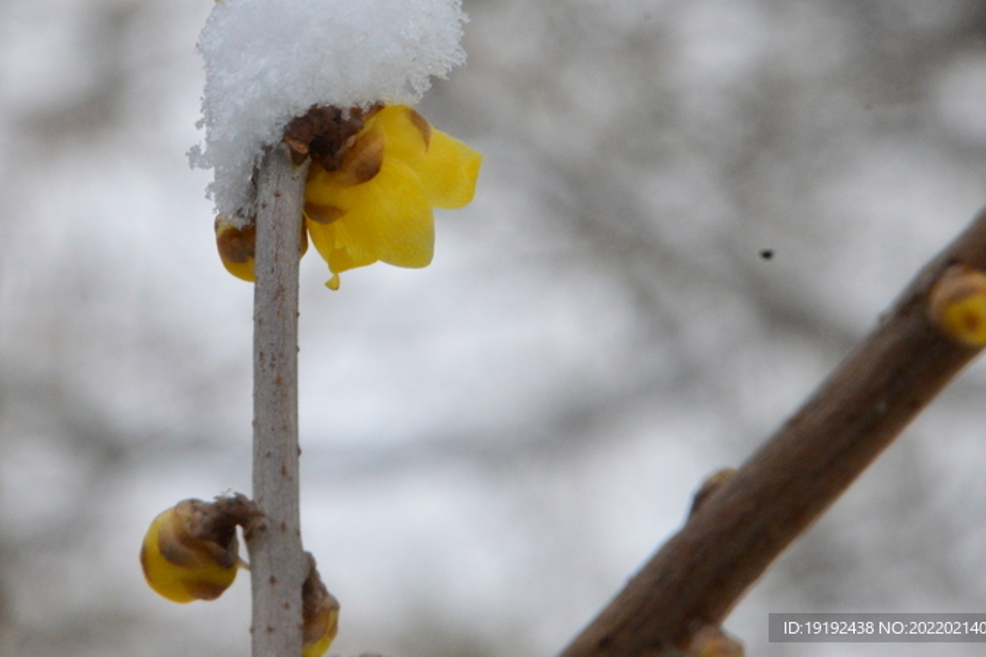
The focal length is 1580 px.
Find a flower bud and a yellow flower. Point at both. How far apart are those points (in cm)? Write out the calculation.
Flower bud: pixel (191, 551), depth: about 13.9 cm
Yellow flower: pixel (387, 193), depth: about 15.9 cm
Gap across the image: about 3.6 cm
Depth gap = 15.9 - 13.9 = 2.0 cm
Straight-line distance = sqrt(gap across the image^2 + depth gap^2) = sqrt(3.6^2 + 2.0^2) = 4.1 cm
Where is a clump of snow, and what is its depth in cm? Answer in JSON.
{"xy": [317, 50], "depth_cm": 15.4}
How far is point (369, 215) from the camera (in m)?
0.159
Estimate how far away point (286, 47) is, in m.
0.155
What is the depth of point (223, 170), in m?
0.153
